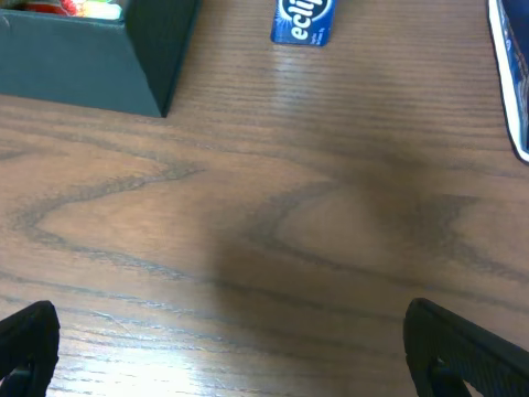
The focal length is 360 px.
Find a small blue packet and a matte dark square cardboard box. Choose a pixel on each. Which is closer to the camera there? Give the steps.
Small blue packet: pixel (303, 18), depth: about 22.4 cm
Matte dark square cardboard box: pixel (103, 64), depth: about 18.8 cm
Depths: 18.8 < 22.4
Closer to the camera: matte dark square cardboard box
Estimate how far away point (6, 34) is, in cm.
18.2
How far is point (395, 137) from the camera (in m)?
0.21
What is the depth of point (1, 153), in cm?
22.8
